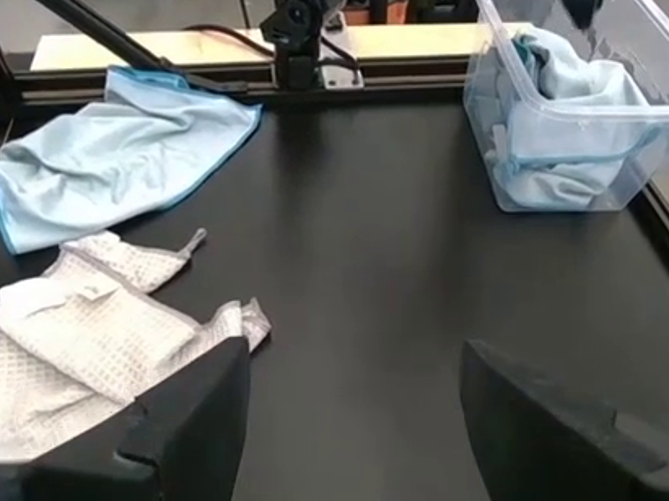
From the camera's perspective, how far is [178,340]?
0.419m

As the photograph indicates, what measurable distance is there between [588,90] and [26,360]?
0.568 m

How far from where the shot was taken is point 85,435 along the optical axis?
62mm

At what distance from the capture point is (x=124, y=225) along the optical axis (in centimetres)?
54.3

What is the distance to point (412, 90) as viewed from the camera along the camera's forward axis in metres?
0.703

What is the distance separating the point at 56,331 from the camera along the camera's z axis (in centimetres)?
43.0

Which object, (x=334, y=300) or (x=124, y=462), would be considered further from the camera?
(x=334, y=300)

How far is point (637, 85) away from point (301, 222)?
382 mm

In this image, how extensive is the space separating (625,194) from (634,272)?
8.8 cm

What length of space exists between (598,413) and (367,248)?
473mm

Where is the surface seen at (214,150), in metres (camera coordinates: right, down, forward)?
(-0.141, -0.116, 0.612)

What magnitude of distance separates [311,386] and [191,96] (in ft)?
1.276

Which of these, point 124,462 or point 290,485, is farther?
point 290,485

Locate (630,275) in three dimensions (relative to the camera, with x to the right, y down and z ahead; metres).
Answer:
(0.302, 0.026, 0.548)

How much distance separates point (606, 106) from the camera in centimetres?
48.3

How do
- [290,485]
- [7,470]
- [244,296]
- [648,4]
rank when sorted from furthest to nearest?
[648,4] > [244,296] > [290,485] > [7,470]

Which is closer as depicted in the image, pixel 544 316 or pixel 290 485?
pixel 290 485

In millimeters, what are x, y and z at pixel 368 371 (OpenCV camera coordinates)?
(29, 106, 458)

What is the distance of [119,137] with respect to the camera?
59.2cm

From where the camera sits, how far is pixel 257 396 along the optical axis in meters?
0.436

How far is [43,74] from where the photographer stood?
2.177 feet

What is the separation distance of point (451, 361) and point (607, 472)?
420 millimetres

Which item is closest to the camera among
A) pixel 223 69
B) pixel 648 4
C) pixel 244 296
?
pixel 244 296
